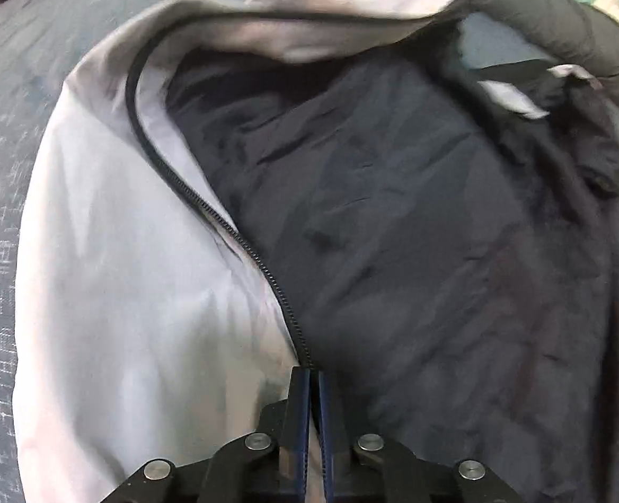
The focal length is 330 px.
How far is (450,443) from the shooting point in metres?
0.140

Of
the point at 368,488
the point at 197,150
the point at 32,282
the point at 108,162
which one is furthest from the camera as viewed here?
the point at 197,150

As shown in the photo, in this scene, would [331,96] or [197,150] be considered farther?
[331,96]

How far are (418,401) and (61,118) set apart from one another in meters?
0.241

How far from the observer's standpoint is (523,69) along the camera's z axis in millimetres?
292

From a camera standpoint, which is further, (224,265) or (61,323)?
(224,265)

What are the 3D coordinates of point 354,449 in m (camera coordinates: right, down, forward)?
(0.011, 0.048, 0.069)

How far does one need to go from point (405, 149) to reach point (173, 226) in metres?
0.140

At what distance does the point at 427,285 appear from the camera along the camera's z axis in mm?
161

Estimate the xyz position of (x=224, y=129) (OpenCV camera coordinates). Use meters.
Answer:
(-0.048, -0.070, 0.173)

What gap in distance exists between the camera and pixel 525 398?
6.23 inches

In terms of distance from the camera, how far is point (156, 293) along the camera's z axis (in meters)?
0.128

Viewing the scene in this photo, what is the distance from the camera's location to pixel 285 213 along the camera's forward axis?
6.09 inches

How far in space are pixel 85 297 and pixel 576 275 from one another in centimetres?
33.2

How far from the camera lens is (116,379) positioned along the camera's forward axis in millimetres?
109

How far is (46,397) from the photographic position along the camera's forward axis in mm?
85

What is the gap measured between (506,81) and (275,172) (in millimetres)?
322

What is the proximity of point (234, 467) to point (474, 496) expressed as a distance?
0.054 metres

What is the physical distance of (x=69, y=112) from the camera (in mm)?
130

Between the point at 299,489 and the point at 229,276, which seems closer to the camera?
the point at 299,489

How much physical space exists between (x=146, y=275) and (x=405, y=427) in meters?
0.142

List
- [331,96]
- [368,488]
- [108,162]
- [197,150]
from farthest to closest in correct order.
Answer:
[331,96] → [197,150] → [108,162] → [368,488]

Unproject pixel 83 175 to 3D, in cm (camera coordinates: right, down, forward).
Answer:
(-10.6, -3.9, 12.5)
